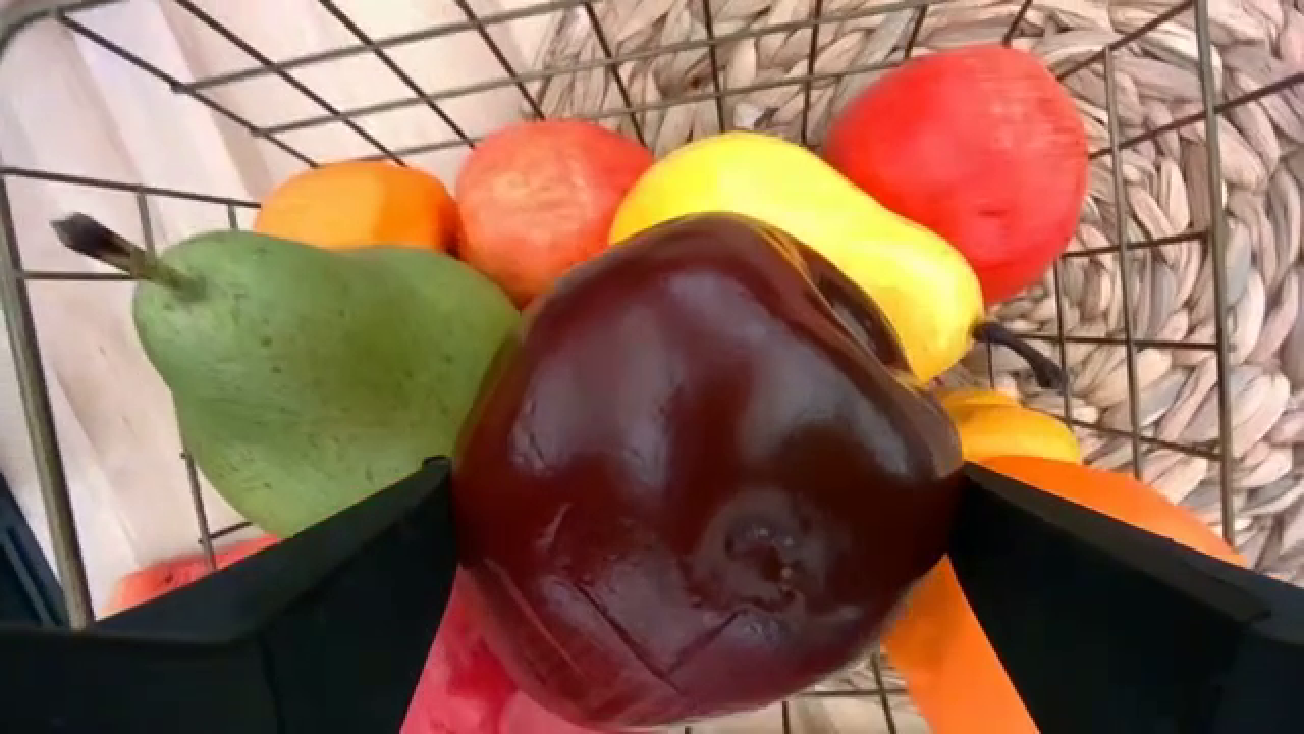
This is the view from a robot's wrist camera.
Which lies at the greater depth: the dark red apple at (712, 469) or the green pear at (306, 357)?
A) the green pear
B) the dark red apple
A)
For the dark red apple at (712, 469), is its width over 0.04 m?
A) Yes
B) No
A)
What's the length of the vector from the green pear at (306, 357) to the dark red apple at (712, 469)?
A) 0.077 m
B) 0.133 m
A)
